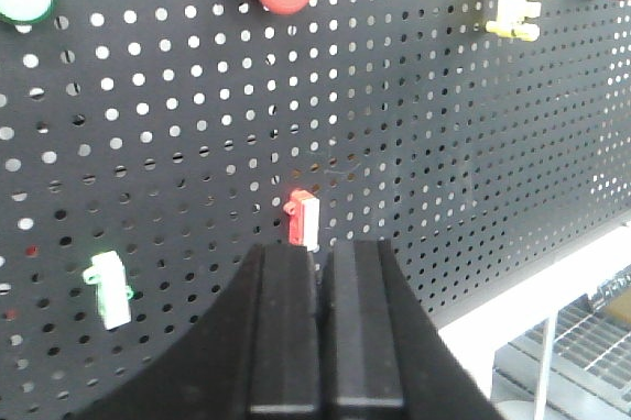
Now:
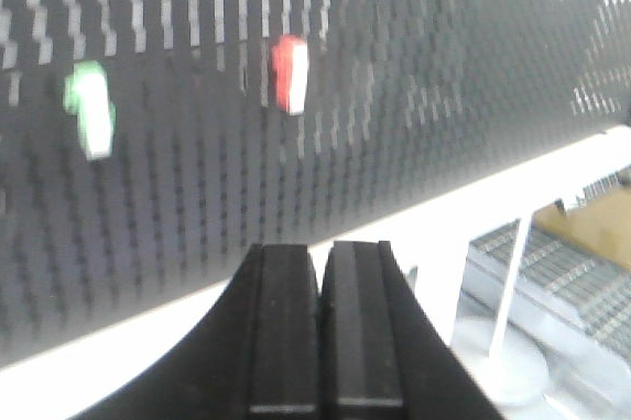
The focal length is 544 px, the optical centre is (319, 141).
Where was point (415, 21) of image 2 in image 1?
[420, 144]
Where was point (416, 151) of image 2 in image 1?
[433, 265]
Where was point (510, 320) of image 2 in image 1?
[550, 403]
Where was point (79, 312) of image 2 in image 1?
out of view
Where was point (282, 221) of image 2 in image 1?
hidden
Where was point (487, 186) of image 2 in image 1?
[509, 289]
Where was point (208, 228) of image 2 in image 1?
hidden
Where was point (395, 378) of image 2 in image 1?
on the gripper
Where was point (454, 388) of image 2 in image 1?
on the gripper
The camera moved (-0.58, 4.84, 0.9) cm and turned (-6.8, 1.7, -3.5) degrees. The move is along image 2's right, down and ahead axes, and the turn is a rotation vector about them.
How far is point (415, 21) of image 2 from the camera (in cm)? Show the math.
Same point in image 1: (420, 144)
Lens distortion: small
Without the rotation = (420, 144) rotated by (6.8, -1.7, 3.5) degrees = (406, 85)
Disparity in y = 85 - 21 = 64 px
Pixels from centre = 85 - 141 = -56 px
Depth = (focal length · move down - pixels from centre · move ahead) / disparity = (544 · 4.84 - (-56) · 0.9) / 64 = (2632.96 - (-50.4)) / 64 = 2683.36 / 64 = 41.9 cm
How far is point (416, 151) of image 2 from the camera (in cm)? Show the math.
Same point in image 1: (433, 265)
Lens distortion: small
Without the rotation = (433, 265) rotated by (6.8, -1.7, 3.5) degrees = (408, 204)
Disparity in y = 204 - 151 = 53 px
Pixels from centre = 204 - 141 = 63 px
Depth = (focal length · move down - pixels from centre · move ahead) / disparity = (544 · 4.84 - 63 · 0.9) / 53 = (2632.96 - 56.7) / 53 = 2576.26 / 53 = 48.6 cm
